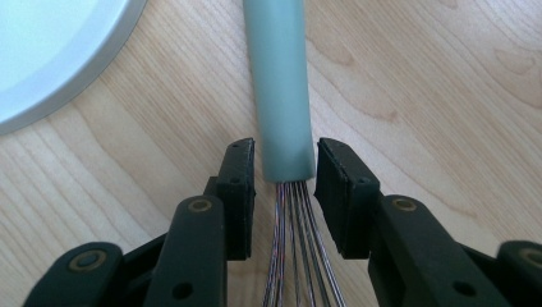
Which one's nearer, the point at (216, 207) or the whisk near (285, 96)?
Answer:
I'd say the point at (216, 207).
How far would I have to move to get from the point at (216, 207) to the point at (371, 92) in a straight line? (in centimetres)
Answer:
Somewhere around 9.7 centimetres.
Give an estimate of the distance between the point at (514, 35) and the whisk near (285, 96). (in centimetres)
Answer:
Roughly 12.4 centimetres in a straight line.
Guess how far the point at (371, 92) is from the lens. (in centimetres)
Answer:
Approximately 13.1 centimetres.
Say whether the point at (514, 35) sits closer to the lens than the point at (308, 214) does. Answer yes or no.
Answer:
no
